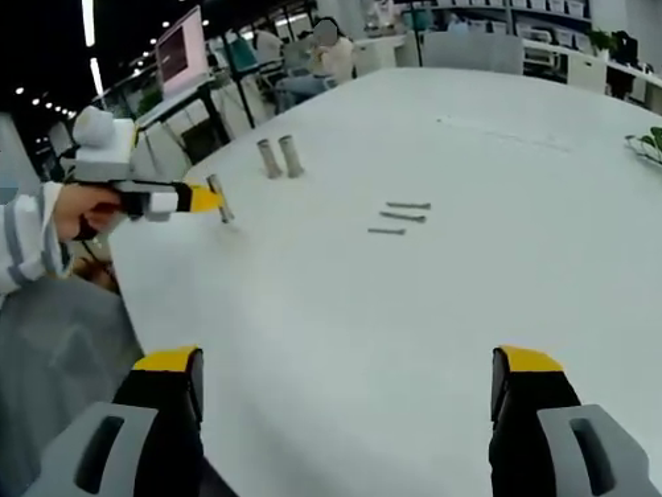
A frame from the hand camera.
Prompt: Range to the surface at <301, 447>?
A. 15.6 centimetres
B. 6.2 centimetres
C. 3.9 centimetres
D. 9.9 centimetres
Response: A

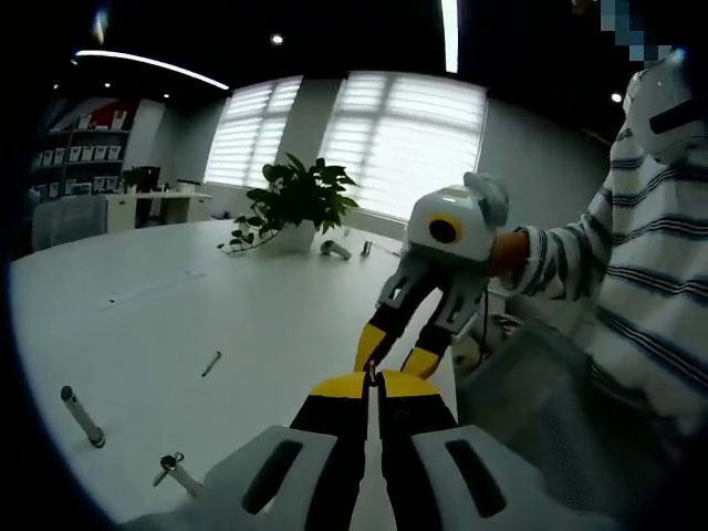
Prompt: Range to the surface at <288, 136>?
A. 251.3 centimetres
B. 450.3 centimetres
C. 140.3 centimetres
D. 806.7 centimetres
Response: A

